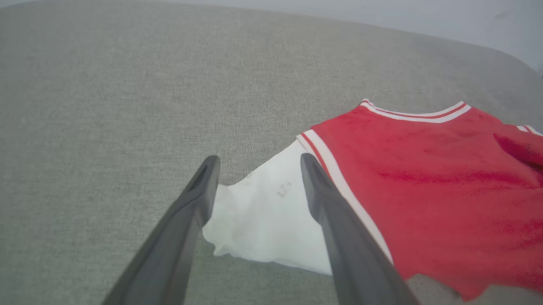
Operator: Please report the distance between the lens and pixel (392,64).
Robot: Looks like 30.0 cm.
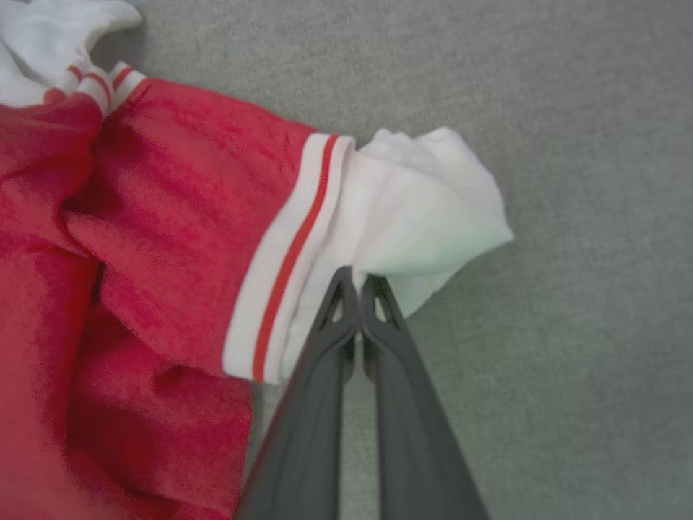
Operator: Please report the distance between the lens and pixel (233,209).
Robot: Looks like 12.3 cm.
